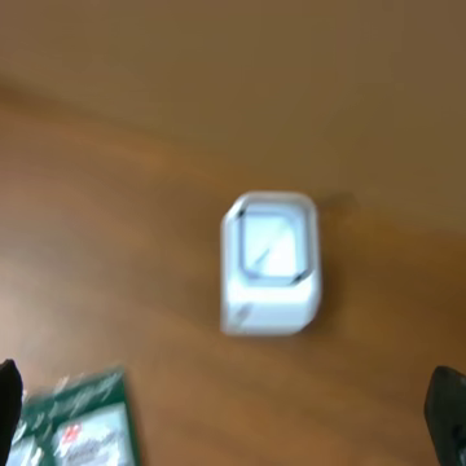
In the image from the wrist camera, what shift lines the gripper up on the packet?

Left: 5.5 inches, then down: 10.1 inches.

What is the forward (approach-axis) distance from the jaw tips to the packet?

Around 7.9 inches.

